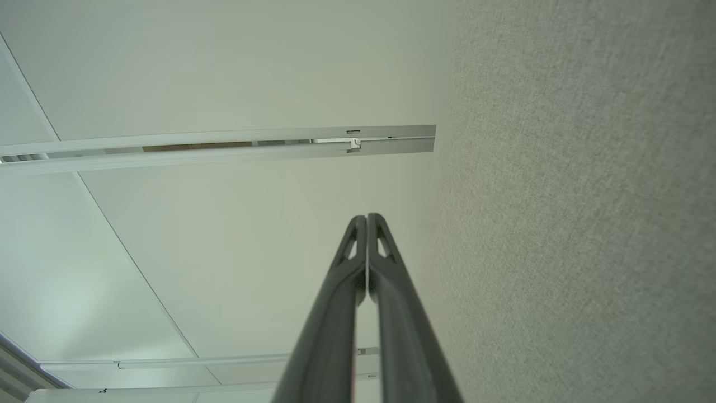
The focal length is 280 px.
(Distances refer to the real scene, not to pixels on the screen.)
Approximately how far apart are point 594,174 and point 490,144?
10.3cm

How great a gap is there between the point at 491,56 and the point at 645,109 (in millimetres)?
147

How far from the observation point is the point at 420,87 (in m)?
0.67

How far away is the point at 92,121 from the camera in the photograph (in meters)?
0.67

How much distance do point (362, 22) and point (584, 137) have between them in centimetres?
57.2

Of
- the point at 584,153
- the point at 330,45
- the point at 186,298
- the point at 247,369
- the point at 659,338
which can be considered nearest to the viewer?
the point at 659,338

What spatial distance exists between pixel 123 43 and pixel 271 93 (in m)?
0.33

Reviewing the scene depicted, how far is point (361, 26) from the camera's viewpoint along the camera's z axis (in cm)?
59.4

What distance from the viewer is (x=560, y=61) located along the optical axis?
0.531 feet

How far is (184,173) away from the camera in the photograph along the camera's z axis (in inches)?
29.17

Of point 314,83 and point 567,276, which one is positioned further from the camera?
point 314,83

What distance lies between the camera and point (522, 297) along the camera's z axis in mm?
206

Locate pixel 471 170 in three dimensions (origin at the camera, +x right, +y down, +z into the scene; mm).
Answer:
(114, -29, 279)

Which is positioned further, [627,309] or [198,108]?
[198,108]

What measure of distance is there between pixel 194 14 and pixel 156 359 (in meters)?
1.37

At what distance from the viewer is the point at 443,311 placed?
14.86 inches

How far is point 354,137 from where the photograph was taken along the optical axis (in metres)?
0.73

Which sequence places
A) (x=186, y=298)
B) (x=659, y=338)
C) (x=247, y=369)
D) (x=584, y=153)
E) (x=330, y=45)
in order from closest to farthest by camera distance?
(x=659, y=338), (x=584, y=153), (x=330, y=45), (x=186, y=298), (x=247, y=369)

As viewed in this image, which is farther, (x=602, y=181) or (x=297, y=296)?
(x=297, y=296)

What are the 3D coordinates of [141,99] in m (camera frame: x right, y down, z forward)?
(-0.519, -0.239, 0.647)

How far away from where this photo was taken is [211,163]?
735mm

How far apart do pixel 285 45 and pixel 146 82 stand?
13.33 inches

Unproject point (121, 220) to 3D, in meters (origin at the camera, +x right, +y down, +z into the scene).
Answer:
(-0.705, 0.062, 0.806)
